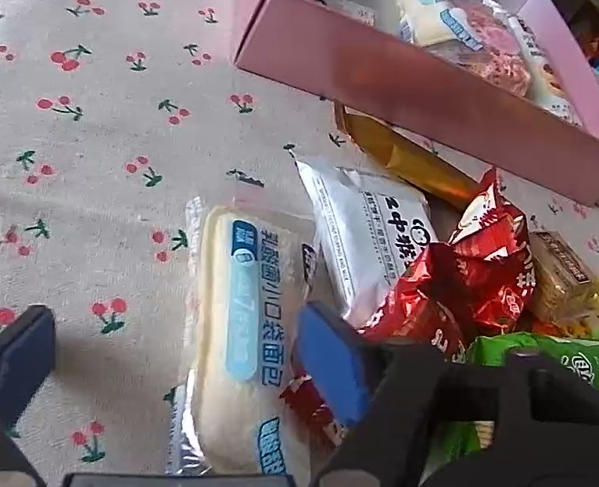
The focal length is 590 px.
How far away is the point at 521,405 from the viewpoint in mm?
81

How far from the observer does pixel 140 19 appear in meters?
0.239

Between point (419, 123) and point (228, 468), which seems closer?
point (228, 468)

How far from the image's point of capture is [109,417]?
5.89 inches

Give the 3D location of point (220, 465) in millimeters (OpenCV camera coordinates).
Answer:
(-17, 55, 135)

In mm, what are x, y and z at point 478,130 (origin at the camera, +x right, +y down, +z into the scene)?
(93, -55, 283)

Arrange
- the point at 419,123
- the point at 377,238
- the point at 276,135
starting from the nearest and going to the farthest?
1. the point at 377,238
2. the point at 276,135
3. the point at 419,123

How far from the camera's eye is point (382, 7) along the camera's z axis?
0.347 metres

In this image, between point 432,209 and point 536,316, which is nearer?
point 536,316

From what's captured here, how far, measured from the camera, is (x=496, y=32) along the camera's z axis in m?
0.335

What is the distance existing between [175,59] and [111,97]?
0.132ft

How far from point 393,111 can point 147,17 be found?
124 mm

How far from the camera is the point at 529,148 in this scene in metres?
0.295

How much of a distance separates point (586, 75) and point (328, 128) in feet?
0.745

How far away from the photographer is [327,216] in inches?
8.33

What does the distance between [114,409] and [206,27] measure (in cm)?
18.1

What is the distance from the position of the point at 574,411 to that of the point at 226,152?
165 mm

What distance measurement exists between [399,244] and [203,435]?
108mm

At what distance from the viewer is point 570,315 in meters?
0.232

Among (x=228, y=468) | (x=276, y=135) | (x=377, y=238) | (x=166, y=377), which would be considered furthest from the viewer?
(x=276, y=135)

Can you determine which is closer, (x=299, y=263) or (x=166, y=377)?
(x=166, y=377)

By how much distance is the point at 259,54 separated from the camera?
0.792 feet

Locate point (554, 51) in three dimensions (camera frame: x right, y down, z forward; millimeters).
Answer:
(197, -134, 391)
